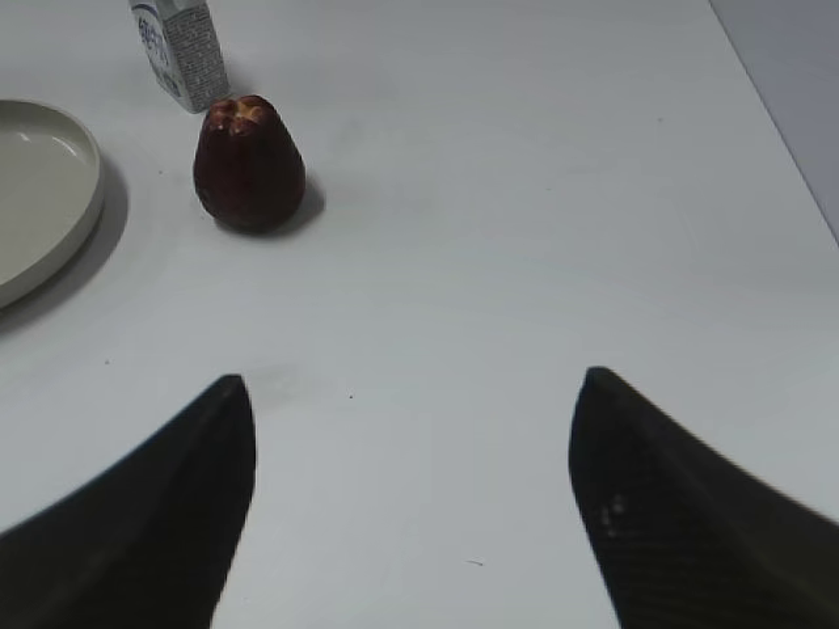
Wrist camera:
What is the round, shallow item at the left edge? A plate or shallow dish.
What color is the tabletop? The tabletop is white.
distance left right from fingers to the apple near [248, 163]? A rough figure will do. Left by 0.10m
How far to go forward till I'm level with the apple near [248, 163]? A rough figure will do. 0.32m
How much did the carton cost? Can't tell from the photo.
